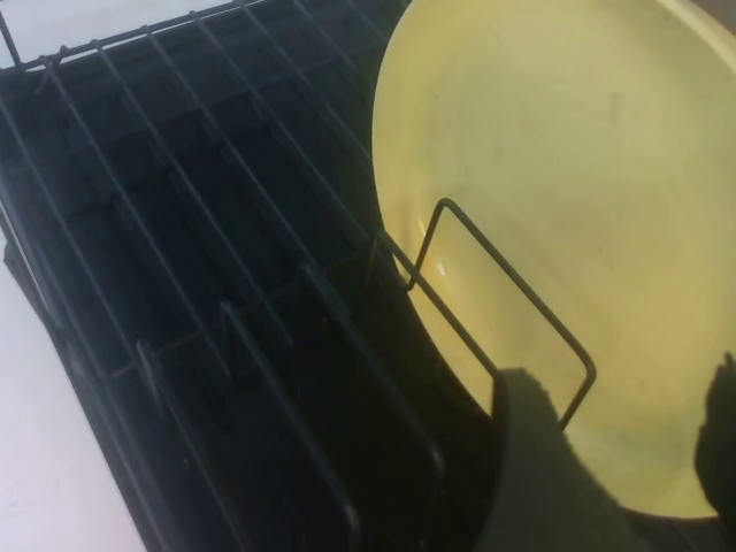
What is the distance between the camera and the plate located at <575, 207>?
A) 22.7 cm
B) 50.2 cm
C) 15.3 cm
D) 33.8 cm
A
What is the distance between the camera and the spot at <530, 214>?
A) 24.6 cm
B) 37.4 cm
A
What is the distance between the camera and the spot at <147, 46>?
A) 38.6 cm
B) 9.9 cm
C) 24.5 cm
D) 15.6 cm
A
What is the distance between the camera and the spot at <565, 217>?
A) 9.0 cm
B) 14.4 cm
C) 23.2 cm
C
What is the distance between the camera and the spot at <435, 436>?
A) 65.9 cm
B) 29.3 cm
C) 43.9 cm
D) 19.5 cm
B
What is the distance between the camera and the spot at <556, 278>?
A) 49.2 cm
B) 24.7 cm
B
